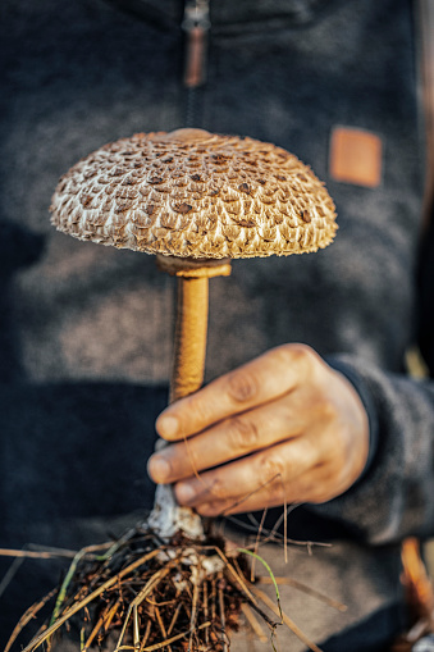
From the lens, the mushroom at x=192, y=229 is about 329mm away.
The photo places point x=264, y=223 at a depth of 337mm.
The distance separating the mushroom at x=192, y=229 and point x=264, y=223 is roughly 38mm.
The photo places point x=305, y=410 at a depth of 443mm.
